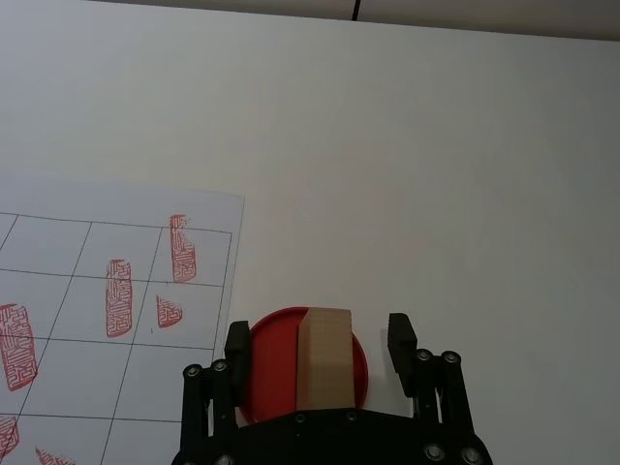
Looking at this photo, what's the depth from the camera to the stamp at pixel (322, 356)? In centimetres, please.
16.1 centimetres
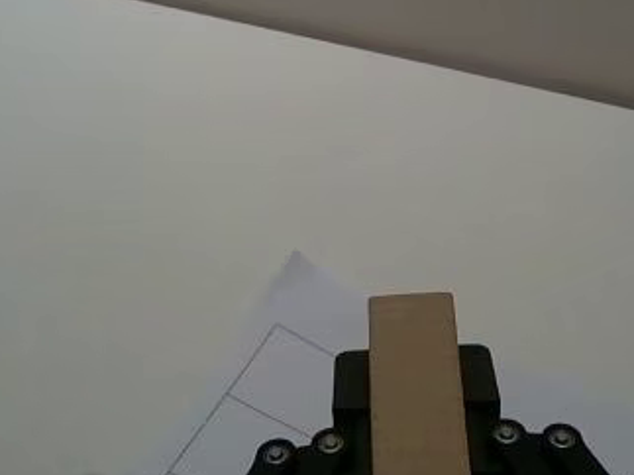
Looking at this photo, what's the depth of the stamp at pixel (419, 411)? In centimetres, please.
16.0 centimetres
